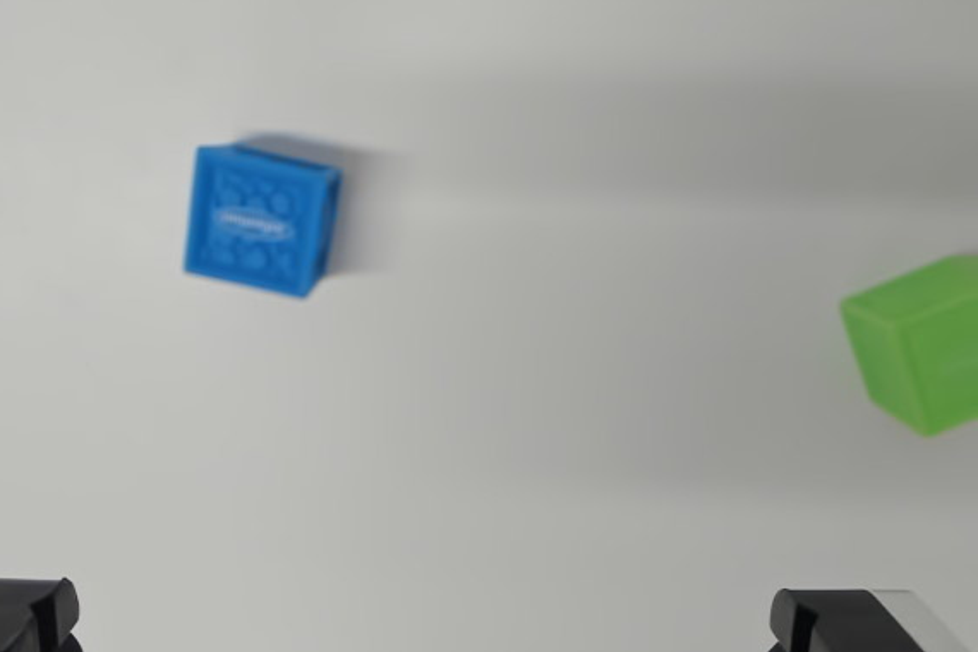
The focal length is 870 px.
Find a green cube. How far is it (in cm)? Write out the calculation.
Position in the image: (918, 342)
Opposite edges: (909, 271), (909, 426)
Size in the image = 426 − 271 = 155 px
True size ≈ 7.1 cm
Depth = focal length × true size / size in the image = 870 × 7.1 / 155 = 39.9 cm
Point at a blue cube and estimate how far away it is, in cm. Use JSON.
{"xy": [265, 218], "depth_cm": 36.5}
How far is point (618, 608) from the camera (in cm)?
46.5
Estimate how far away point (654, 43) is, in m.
0.386
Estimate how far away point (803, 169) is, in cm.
39.9
